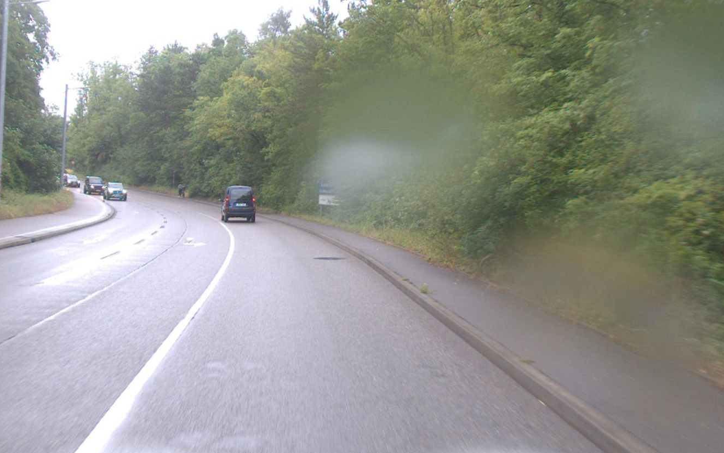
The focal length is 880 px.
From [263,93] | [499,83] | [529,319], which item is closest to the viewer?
[529,319]

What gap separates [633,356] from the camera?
26.6 feet

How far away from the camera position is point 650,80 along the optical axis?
45.8 ft

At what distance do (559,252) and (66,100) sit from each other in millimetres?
63005

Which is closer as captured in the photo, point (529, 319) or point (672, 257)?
point (672, 257)

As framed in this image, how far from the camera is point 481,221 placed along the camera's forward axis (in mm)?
16569

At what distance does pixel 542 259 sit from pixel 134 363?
28.6 feet

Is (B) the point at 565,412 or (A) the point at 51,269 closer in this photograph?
(B) the point at 565,412

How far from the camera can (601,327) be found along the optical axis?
9.83 metres

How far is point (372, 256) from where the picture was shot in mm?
20404

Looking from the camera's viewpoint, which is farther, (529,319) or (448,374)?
(529,319)

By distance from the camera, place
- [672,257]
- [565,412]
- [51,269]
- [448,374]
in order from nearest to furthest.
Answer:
[565,412], [448,374], [672,257], [51,269]

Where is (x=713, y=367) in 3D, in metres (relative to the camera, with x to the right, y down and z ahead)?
(2.90, 1.10, 7.57)

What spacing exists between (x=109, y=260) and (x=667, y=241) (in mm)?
13273

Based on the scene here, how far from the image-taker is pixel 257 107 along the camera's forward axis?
63.1 meters

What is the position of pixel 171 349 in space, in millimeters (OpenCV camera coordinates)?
(-1892, 1168, 8737)

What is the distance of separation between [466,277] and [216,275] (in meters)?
4.81

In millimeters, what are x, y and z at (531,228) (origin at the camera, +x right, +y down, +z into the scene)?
(2917, 31, 15458)

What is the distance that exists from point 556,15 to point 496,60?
9.34ft

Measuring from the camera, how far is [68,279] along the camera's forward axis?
1519 cm

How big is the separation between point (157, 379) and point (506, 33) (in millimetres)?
13789

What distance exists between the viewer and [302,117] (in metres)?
53.8

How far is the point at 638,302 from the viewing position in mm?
10030
